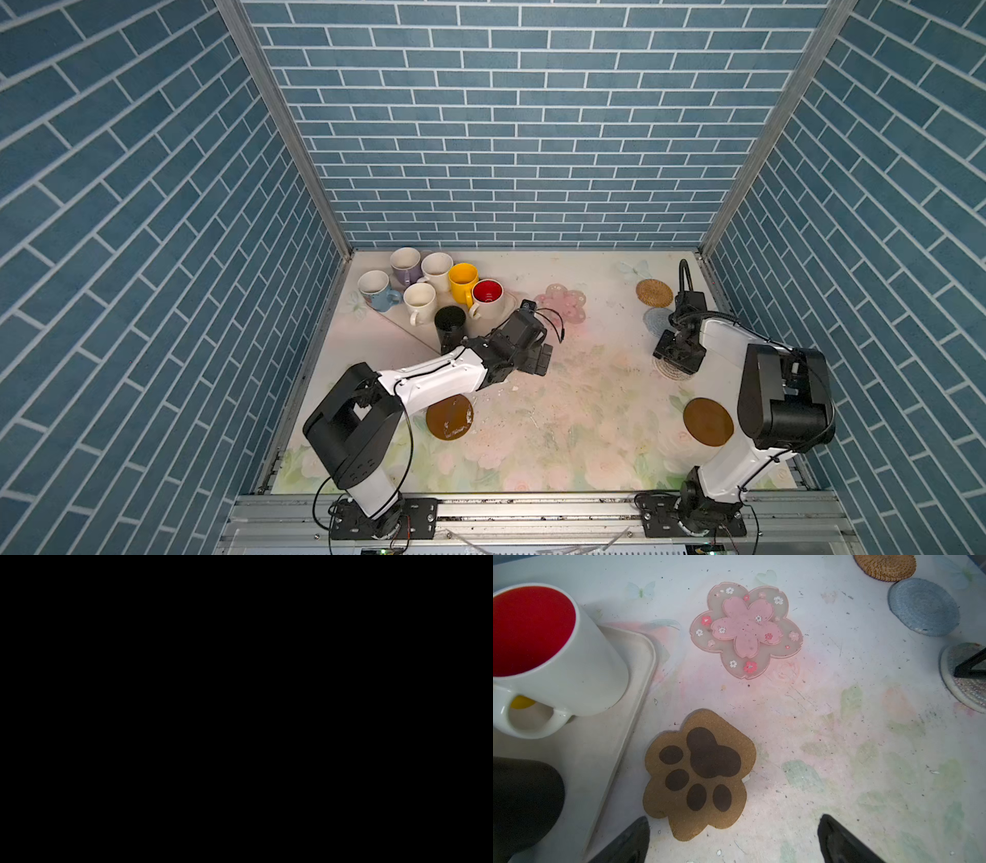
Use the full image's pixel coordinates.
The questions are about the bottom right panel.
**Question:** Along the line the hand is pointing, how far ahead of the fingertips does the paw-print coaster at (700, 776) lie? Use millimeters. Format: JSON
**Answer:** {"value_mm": 79}

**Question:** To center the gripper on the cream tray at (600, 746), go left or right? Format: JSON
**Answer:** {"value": "left"}

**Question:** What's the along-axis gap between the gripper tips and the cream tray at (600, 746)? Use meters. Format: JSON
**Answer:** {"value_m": 0.093}

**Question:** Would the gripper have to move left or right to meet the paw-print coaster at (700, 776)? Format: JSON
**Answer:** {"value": "left"}

